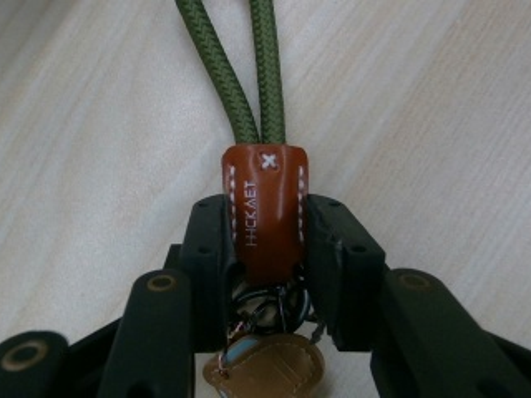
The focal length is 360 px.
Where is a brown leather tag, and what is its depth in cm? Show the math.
Position in the image: (274, 364)
Opposite edges: (206, 366), (322, 366)
Apparent size = 322 − 206 = 116 px
Actual size ≈ 2.8 cm
Distance from the camera = focal length × actual size ÷ apparent size = 360 × 2.8 ÷ 116 = 8.7 cm
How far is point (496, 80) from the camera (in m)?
0.11
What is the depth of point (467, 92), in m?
0.11
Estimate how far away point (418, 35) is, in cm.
11.0
